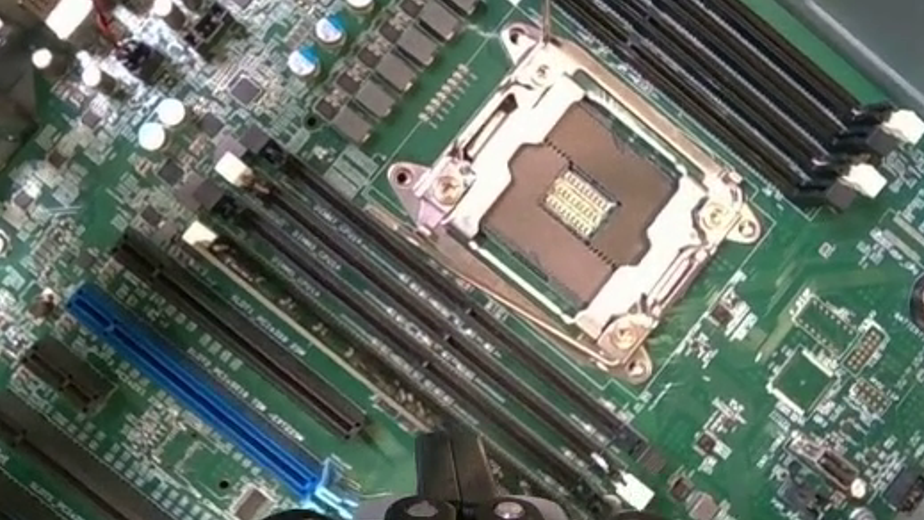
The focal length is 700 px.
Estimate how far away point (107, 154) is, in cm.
21.2
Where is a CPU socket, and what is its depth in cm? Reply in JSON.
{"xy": [588, 200], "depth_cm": 21.7}
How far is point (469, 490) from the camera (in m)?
0.120
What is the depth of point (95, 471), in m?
0.208
